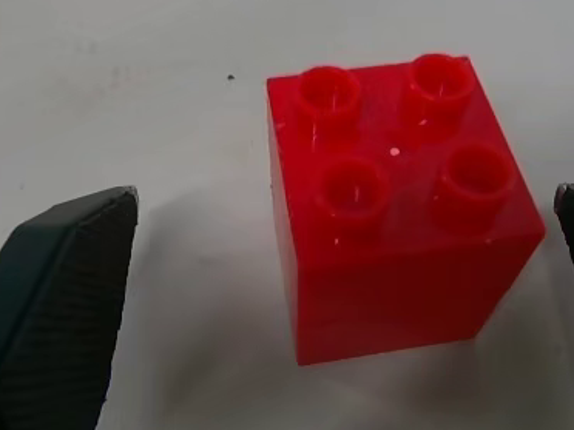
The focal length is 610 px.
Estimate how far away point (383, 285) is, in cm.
8.5
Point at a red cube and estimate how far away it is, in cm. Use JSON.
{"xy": [409, 221], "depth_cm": 8.2}
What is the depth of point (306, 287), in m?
0.082
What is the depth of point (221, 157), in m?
0.126
